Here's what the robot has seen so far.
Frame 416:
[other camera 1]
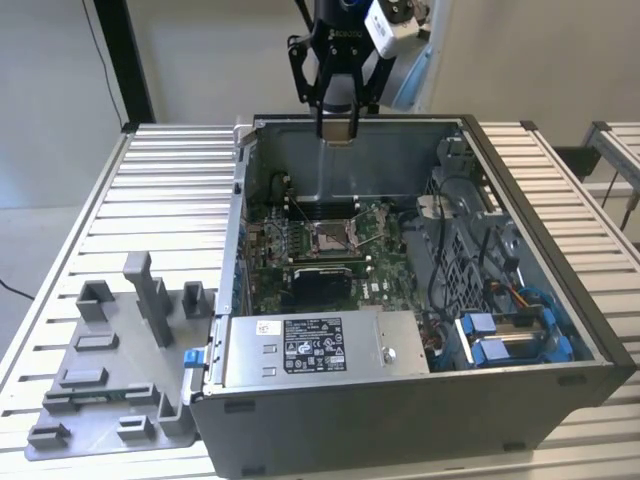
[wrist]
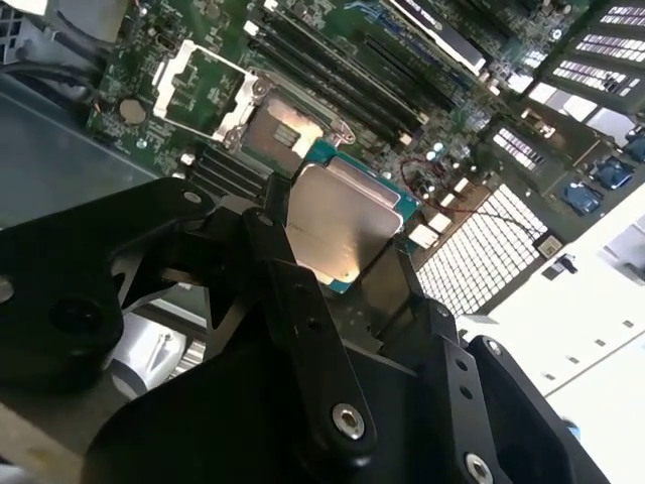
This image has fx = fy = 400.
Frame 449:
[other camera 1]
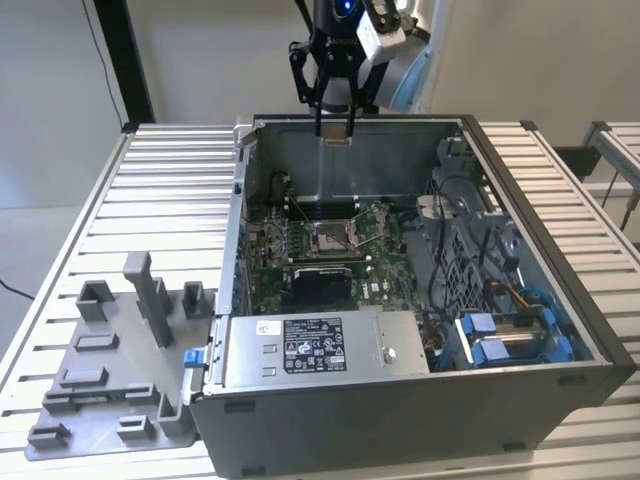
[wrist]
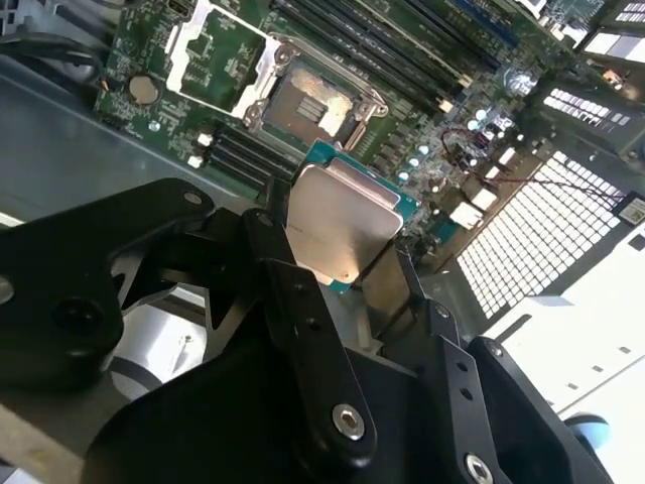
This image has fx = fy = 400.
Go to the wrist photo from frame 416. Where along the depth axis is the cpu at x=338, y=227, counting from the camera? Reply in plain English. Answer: The camera sees the cpu at x=338, y=227 at a depth of 146 millimeters.
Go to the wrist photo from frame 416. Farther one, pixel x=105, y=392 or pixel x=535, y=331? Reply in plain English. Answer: Of the pair pixel x=105, y=392 and pixel x=535, y=331, the one farther out is pixel x=535, y=331.
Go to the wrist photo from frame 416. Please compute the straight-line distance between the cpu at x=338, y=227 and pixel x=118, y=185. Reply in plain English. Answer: Between the cpu at x=338, y=227 and pixel x=118, y=185, the distance is 247 millimeters.
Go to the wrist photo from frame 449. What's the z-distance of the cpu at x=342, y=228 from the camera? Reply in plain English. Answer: The estimated depth of the cpu at x=342, y=228 from the camera is 146 millimeters.
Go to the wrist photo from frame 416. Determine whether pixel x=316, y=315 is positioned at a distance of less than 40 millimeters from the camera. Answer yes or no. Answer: no
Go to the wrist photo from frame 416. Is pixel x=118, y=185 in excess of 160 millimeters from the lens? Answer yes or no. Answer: yes
